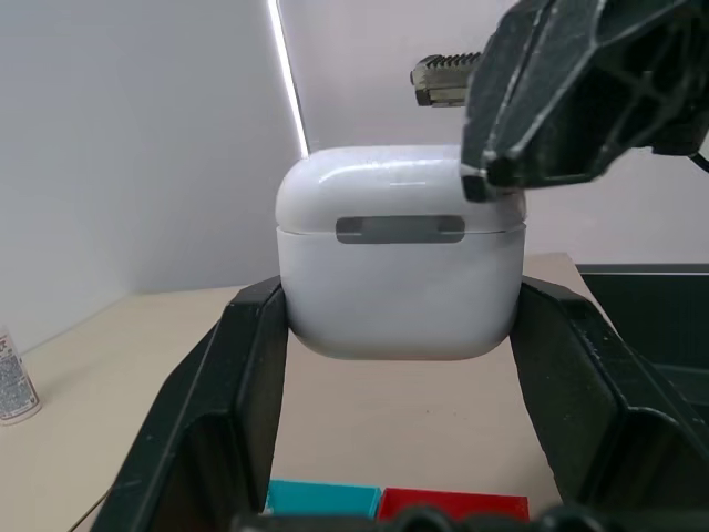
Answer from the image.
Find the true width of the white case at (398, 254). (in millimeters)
About 46 mm.
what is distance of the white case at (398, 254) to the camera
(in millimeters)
About 79 mm.
